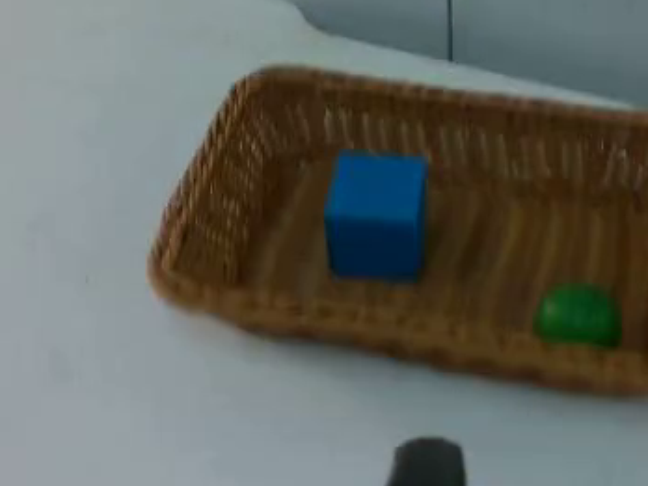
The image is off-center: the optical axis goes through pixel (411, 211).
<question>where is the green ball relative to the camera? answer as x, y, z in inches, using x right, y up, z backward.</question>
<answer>(3.3, -2.0, -22.4)</answer>
